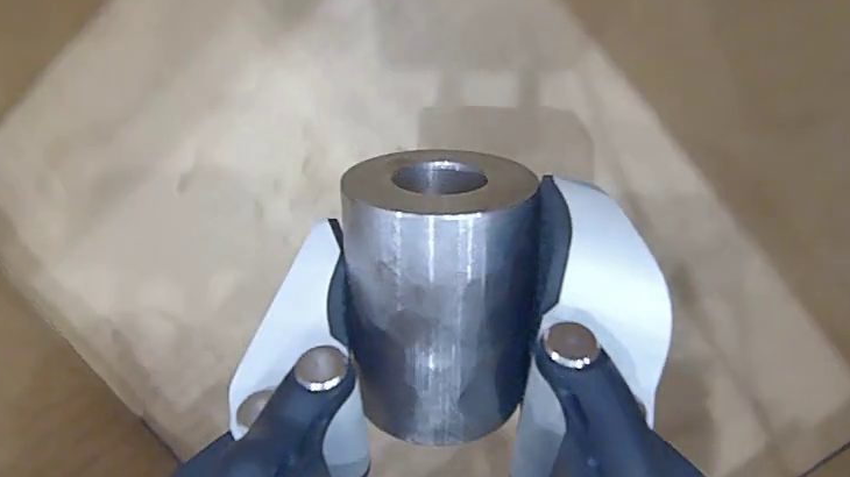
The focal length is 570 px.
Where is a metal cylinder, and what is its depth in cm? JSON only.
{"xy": [439, 230], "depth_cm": 9.3}
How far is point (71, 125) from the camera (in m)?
0.194
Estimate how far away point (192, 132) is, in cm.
19.0
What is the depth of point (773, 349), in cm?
18.5
